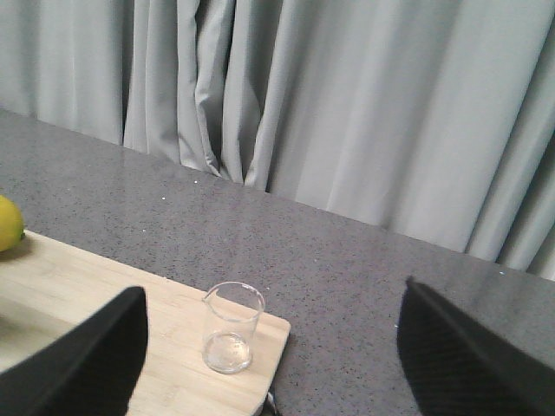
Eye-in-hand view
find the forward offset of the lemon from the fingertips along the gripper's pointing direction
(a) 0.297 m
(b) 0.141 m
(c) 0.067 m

a

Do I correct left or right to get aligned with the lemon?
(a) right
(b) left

b

